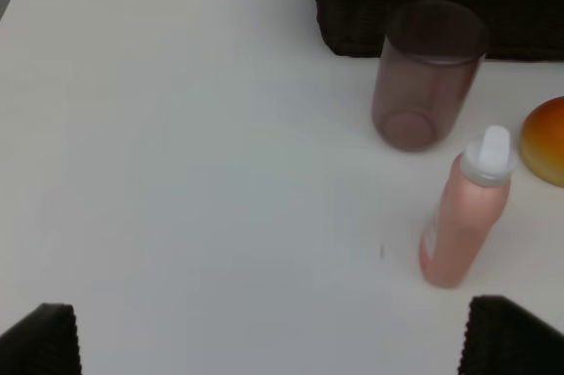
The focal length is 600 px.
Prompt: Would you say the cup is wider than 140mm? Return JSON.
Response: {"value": false}

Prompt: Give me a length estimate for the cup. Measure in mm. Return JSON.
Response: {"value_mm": 112}

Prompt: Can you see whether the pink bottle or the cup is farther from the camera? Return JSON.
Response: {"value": "cup"}

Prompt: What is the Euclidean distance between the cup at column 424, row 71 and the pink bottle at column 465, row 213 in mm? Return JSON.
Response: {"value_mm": 107}

